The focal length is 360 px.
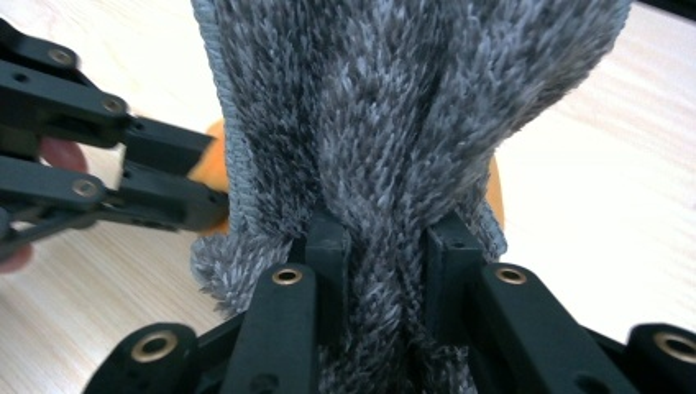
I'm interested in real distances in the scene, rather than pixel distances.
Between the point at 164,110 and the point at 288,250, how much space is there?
212 mm

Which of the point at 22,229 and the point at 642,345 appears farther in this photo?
the point at 22,229

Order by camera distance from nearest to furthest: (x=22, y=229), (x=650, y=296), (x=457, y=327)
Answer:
(x=457, y=327)
(x=22, y=229)
(x=650, y=296)

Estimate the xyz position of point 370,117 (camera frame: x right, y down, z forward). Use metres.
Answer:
(0.005, -0.017, 0.077)

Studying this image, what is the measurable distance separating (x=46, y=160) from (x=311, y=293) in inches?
5.72

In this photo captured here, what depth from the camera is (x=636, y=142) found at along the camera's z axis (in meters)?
0.260

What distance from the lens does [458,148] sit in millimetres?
69

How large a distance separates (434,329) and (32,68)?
15.1 cm

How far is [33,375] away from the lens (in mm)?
169

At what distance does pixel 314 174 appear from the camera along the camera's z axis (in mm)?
86

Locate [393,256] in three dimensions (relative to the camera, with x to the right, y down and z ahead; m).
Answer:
(0.010, 0.013, 0.079)

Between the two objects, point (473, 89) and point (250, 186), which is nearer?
point (473, 89)

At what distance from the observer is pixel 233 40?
0.228 ft

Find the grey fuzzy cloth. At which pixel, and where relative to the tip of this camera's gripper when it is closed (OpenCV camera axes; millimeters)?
(394,105), offset (0, -24, -44)

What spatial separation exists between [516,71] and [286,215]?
2.35 inches

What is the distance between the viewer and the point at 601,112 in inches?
10.76

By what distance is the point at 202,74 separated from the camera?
27.2 cm

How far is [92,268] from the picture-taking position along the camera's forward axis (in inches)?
7.72
